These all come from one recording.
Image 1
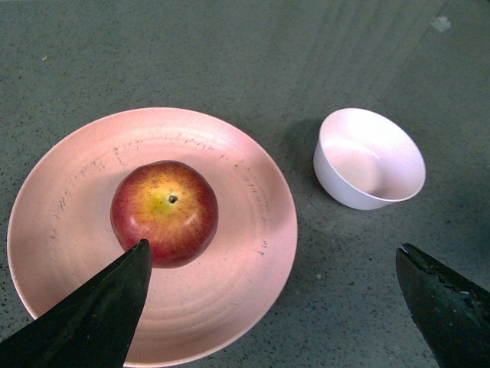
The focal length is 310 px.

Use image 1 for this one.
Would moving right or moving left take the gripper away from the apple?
right
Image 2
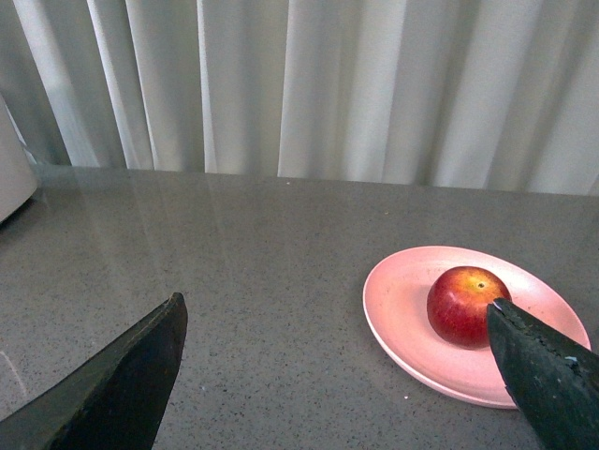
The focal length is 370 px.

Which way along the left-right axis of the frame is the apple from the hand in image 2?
right
